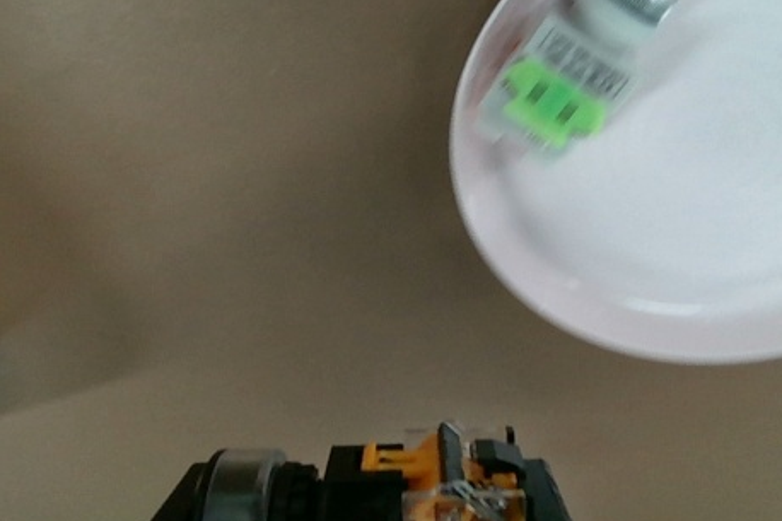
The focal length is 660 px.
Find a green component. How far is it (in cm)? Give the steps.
Position in the image: (550, 106)
Edge pixels: (504, 77), (590, 133)
Size in the image = sqrt((590 - 504)^2 + (133 - 77)^2) = 103 px
True size: about 3.4 cm
Distance from the camera = focal length * true size / size in the image = 660 * 3.4 / 103 = 21.8 cm
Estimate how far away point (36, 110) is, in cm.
30.2
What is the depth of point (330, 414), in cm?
38.1
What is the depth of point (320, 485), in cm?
13.3
